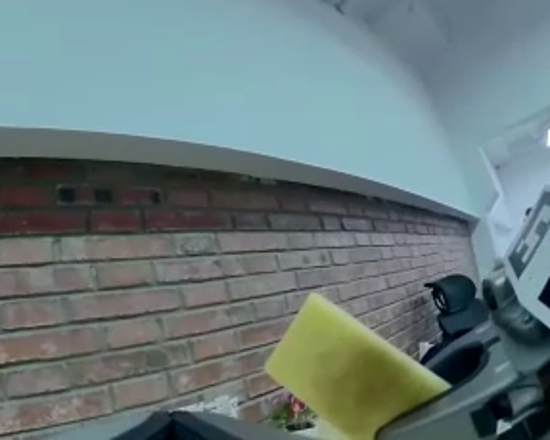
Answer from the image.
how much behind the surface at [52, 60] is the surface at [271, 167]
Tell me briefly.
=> I'd say 35.4 cm.
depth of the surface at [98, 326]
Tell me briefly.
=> The depth is 42.2 cm.
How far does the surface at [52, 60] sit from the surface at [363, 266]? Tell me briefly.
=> They're about 109.7 cm apart.
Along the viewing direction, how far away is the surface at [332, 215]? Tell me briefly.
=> Maybe 106.2 cm.
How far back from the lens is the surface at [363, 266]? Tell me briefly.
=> Roughly 110.3 cm.
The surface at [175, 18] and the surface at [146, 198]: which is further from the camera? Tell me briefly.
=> Probably the surface at [175, 18].
